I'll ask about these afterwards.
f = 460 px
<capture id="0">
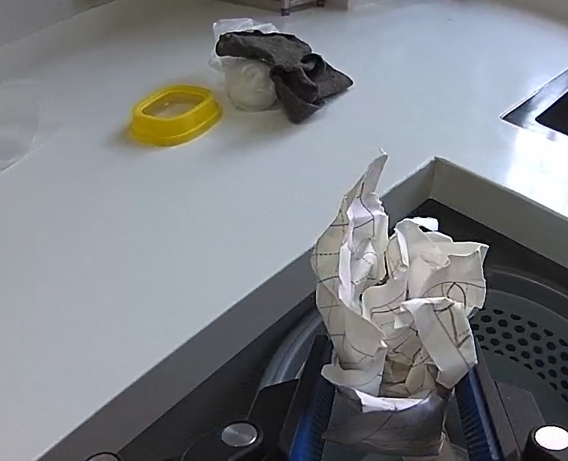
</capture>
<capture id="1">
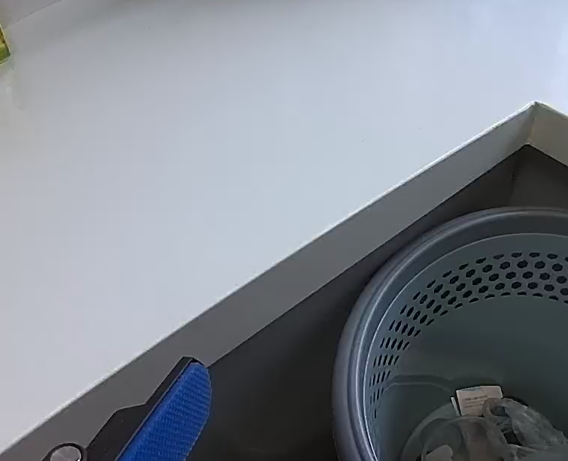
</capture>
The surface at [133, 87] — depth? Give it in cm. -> The depth is 36 cm.
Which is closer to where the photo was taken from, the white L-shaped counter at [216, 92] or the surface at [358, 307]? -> Should be the surface at [358, 307].
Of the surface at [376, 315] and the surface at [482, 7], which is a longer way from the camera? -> The surface at [482, 7] is more distant.
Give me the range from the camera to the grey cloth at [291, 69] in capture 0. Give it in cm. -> Around 32 cm.
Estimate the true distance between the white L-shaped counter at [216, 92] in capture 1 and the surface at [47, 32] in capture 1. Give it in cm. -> Just about 42 cm.
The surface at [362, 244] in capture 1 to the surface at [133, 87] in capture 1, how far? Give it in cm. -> Just about 25 cm.
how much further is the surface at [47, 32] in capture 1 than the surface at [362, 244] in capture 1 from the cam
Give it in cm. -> Approximately 32 cm.
